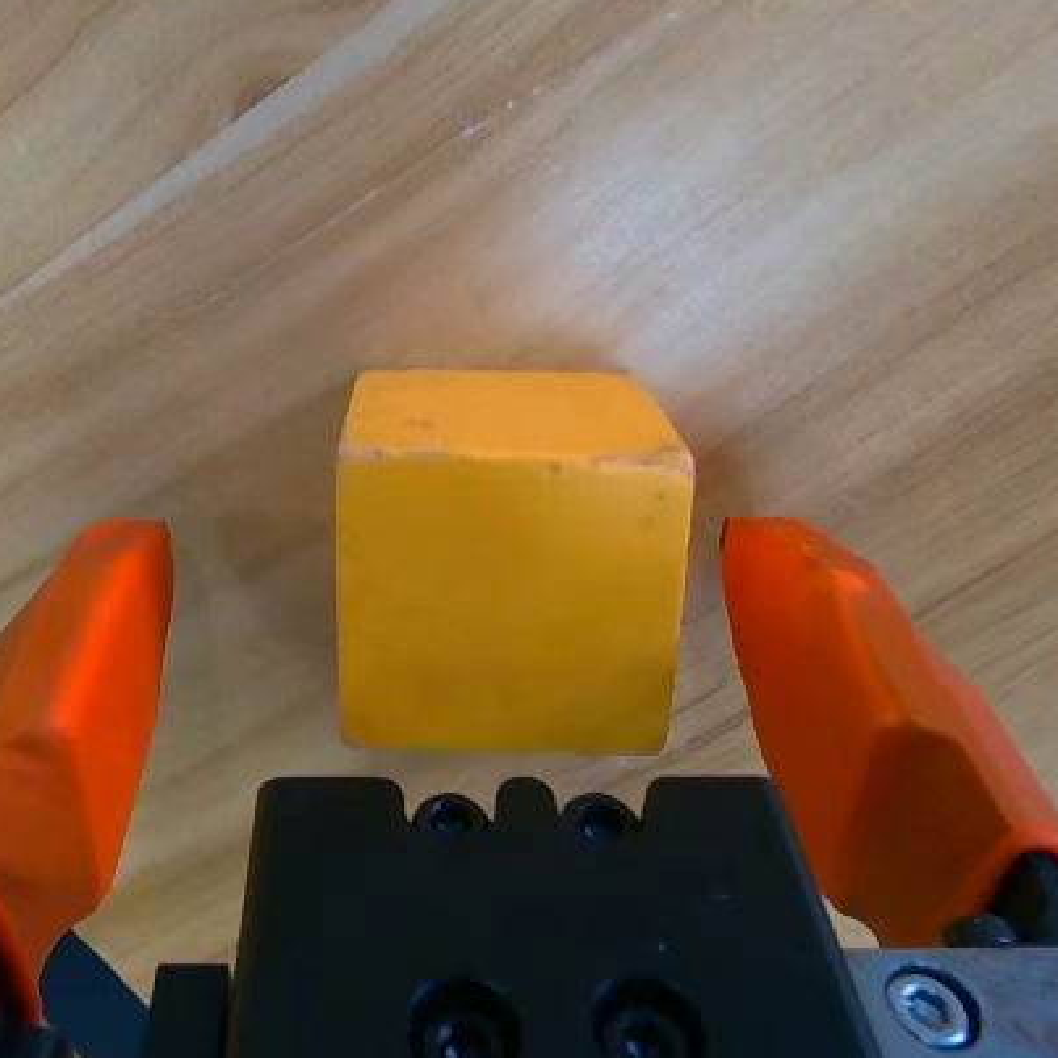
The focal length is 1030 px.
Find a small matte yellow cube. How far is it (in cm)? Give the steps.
Location: (510, 563)
Edge pixels: (338, 559), (687, 564)
Span in pixels = sqrt((687 - 338)**2 + (564 - 559)**2) = 349 px
True span ~ 4.0 cm
Distance from the camera = focal length * true span / span in pixels = 1030 * 4.0 / 349 = 11.8 cm
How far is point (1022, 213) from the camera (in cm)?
14.1
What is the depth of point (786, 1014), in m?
0.065
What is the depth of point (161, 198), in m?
0.143
